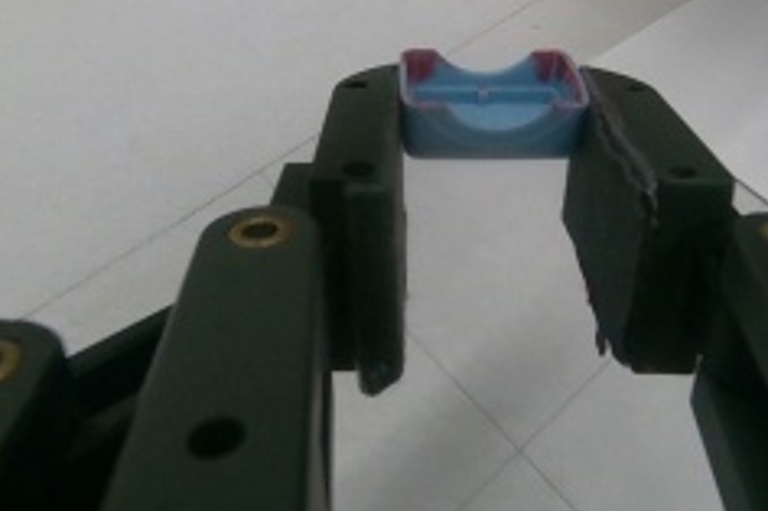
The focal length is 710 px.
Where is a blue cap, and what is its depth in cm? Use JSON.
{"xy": [493, 109], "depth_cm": 10.8}
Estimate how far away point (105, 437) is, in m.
0.065
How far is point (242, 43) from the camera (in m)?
0.202
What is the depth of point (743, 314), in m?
0.075
